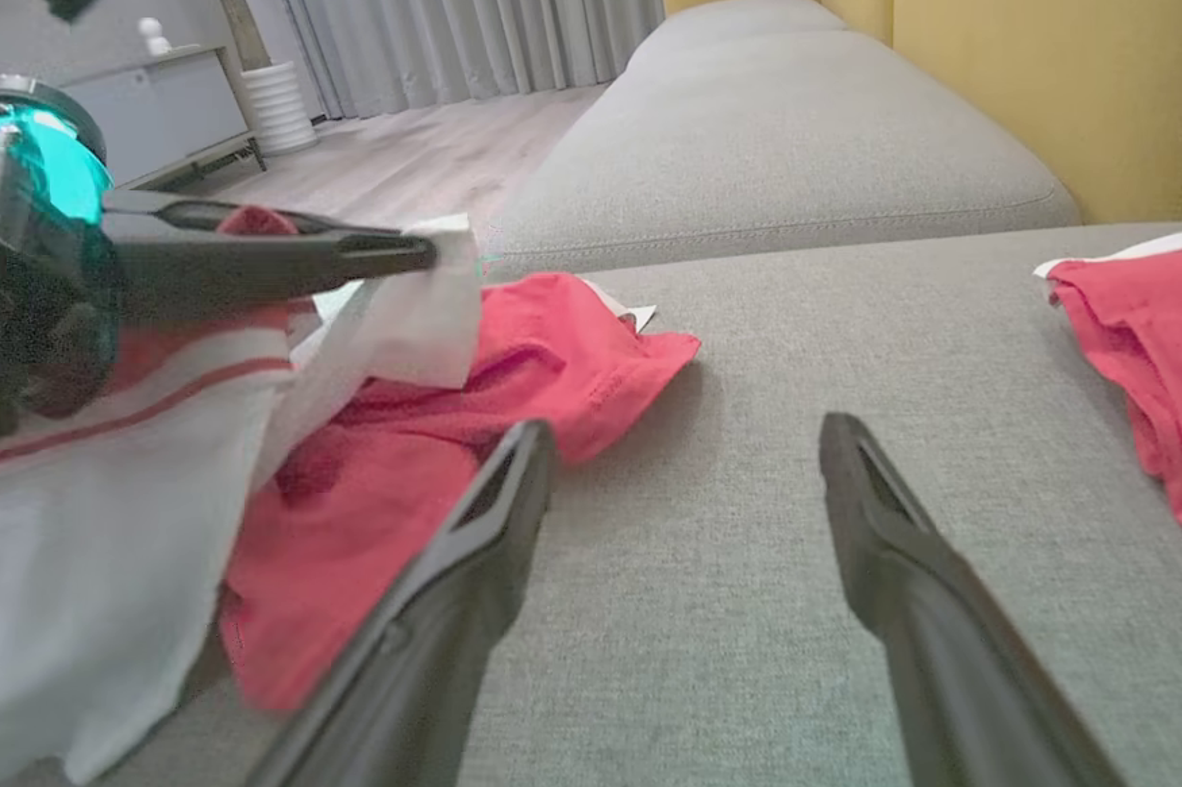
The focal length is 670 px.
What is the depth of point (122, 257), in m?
0.143
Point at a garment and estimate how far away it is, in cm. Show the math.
Location: (349, 510)
Opposite edges: (223, 636), (610, 312)
Apparent span = √((610 - 223)² + (636 - 312)²) = 505 px
True span ≈ 15.9 cm
Distance = focal length · true span / apparent span = 670 · 15.9 / 505 = 21.1 cm
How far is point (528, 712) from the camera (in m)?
0.168
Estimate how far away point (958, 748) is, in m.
0.060
